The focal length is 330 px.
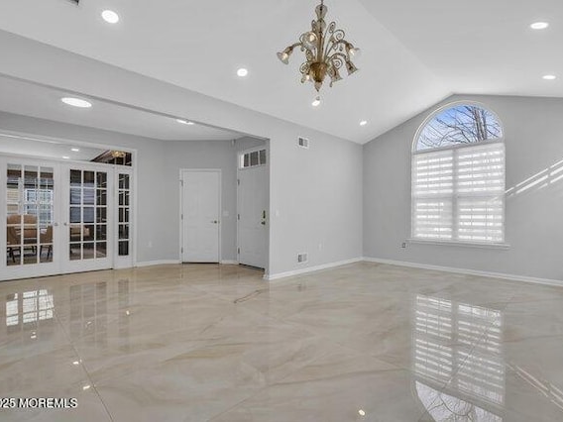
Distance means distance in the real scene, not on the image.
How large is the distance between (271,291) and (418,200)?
387 cm

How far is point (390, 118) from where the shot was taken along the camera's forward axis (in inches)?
259

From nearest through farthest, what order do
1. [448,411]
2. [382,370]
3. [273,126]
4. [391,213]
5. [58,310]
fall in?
[448,411], [382,370], [58,310], [273,126], [391,213]

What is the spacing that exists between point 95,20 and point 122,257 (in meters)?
4.89

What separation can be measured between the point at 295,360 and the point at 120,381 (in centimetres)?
127

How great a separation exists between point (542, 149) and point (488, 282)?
240 centimetres

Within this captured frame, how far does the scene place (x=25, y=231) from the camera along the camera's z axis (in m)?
5.75

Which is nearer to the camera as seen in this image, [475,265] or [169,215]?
[475,265]

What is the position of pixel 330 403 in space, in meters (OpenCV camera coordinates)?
(0.31, 1.20, 2.03)

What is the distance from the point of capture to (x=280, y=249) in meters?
5.81

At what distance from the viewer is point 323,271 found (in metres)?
6.34

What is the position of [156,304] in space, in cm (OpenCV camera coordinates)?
(-157, 118, 419)

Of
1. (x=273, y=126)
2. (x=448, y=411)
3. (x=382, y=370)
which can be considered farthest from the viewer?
(x=273, y=126)

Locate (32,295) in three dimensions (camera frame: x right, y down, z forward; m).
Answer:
(-3.42, 1.16, 4.63)

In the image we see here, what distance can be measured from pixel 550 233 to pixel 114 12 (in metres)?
6.67

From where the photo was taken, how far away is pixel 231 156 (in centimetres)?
741

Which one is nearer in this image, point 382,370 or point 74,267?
point 382,370

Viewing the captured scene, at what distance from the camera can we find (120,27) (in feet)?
10.6

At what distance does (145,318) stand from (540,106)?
6.70m

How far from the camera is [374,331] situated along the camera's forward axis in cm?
323

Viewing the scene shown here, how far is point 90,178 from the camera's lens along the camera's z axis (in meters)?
6.55

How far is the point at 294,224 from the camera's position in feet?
19.9

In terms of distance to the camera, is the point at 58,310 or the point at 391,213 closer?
the point at 58,310
